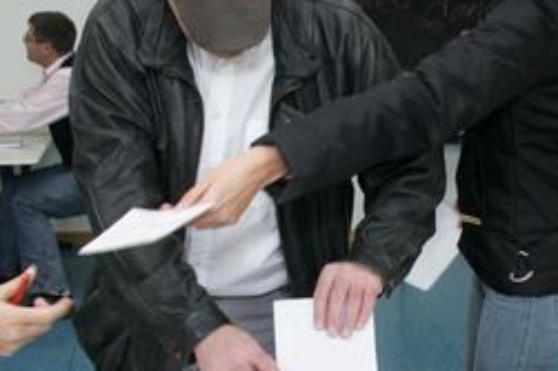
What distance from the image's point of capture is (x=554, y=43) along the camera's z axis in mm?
1545

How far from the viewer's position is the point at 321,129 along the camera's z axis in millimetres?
1379

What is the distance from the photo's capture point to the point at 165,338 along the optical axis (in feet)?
4.86

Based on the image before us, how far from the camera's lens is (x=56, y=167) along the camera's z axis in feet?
14.7

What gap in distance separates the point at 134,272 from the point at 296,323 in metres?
0.29

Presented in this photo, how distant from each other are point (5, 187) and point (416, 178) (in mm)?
3327

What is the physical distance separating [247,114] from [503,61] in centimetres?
44

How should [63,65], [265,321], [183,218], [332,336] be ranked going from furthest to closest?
1. [63,65]
2. [265,321]
3. [332,336]
4. [183,218]

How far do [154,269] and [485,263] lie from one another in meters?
0.68

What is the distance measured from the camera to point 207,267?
63.4 inches

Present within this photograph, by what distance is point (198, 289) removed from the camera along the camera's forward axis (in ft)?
4.83

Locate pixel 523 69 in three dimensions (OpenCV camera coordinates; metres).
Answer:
(0.42, -0.20, 1.52)

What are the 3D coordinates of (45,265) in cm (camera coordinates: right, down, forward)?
(-113, 39, 446)

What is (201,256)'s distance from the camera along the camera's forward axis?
5.28ft

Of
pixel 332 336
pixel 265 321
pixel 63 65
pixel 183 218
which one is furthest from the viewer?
pixel 63 65

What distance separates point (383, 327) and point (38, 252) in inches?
67.2

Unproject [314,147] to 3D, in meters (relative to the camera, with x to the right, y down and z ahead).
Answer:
(0.05, -0.06, 1.37)

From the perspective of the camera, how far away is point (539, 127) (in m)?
1.64

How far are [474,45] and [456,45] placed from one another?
30 mm

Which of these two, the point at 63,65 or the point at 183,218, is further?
the point at 63,65

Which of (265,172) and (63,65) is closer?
(265,172)

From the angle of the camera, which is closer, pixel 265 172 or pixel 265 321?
pixel 265 172

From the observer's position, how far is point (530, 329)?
1764 mm
